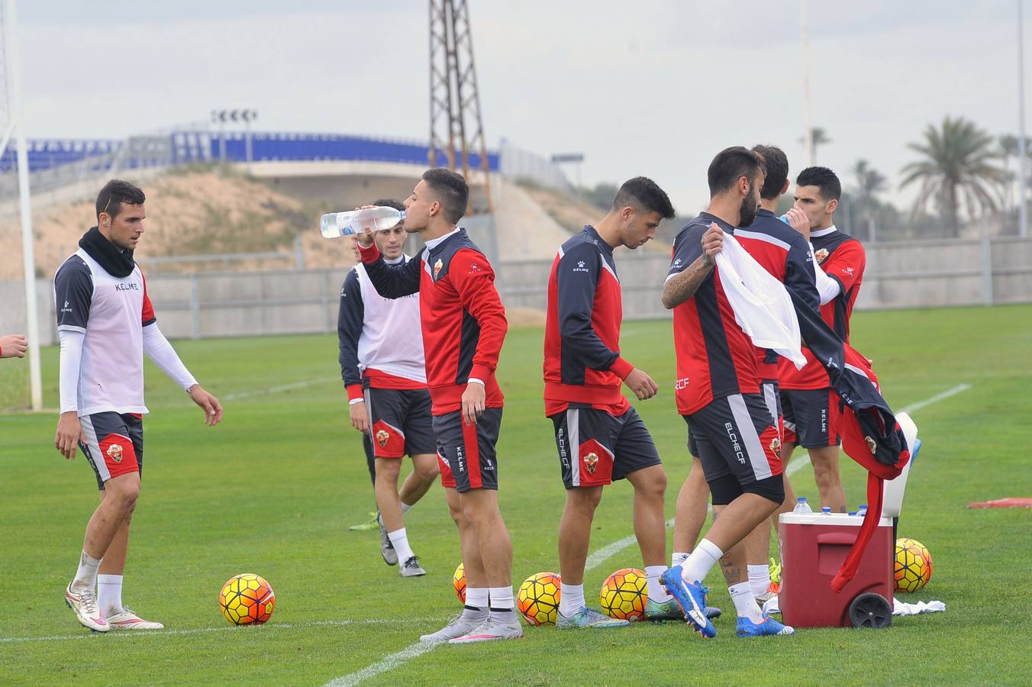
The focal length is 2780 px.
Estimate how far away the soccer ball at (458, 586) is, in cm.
1637.5
